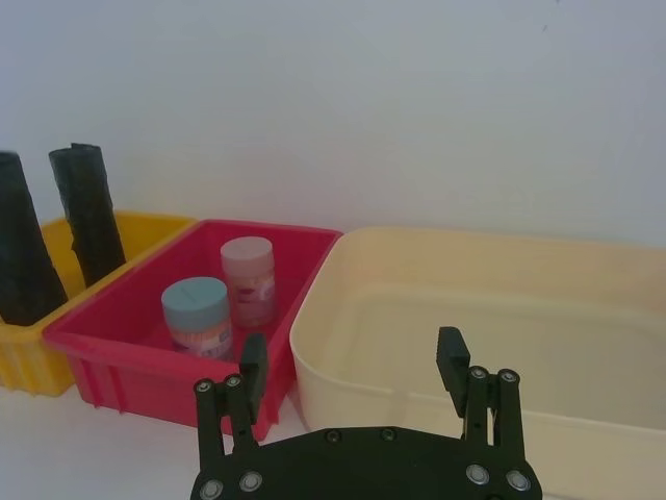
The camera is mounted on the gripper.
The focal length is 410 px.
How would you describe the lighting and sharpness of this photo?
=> The lighting is dim and rather flat, and the image looks slightly soft and hazy.
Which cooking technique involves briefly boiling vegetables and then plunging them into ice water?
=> Blanching
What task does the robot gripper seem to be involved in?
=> Sorting or moving items between bins
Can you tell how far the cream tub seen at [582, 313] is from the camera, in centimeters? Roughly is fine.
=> 43 cm
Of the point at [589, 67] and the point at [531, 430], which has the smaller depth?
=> the point at [531, 430]
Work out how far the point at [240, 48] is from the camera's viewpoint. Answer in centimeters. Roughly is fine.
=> 47 cm
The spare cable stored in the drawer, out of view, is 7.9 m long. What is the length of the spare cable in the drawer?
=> 7.9 m
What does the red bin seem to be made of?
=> It seems to be made of molded plastic.
